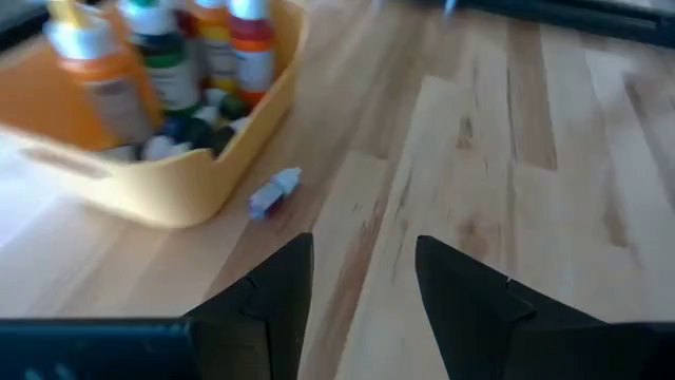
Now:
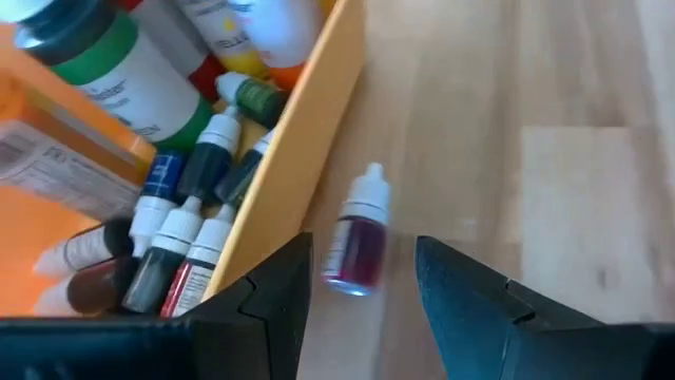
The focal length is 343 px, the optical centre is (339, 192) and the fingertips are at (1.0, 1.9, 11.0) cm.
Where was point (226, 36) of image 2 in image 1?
[223, 69]
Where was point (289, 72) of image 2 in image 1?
[248, 97]
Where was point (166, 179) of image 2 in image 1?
[175, 131]
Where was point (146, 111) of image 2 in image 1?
[177, 92]
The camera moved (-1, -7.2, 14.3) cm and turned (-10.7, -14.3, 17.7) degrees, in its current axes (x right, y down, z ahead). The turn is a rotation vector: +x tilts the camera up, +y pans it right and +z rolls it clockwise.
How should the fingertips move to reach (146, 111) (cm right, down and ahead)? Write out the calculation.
Match in image 1: (177, 92)
Lens distortion: small
Without the rotation = (177, 92) rotated by (10.7, 14.3, -17.7) degrees = (234, 73)
Disparity in x = 234 - 146 = 88 px
Pixels from centre = 234 - 339 = -105 px
Depth = (focal length * move right - pixels from centre * move ahead) / disparity = (343 * (-1) - (-105) * 14.3) / 88 = (-343 - (-1501.5)) / 88 = 1158.5 / 88 = 13.2 cm
Right of the camera = (x - centre x) * depth / focal length = (146 - 339) * 13.2 / 343 = -7.4 cm
Down from the camera = (y - centre y) * depth / focal length = (111 - 192) * 13.2 / 343 = -3.1 cm
From the fingertips = (right, down, depth) - fingertips = (-7.4, -3.1, 13.2) - (1.0, 1.9, 11.0) = (-8.4, -5.0, 2.2) cm
Between the fingers? no
